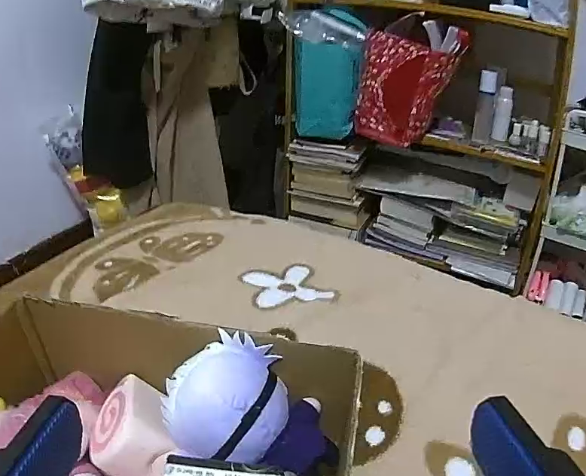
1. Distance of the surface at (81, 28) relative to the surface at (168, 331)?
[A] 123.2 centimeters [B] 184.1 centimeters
A
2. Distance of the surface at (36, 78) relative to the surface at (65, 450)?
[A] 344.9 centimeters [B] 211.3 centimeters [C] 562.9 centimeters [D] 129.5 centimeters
D
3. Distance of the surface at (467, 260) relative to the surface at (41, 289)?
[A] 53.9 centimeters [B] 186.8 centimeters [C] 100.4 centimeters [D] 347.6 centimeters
C
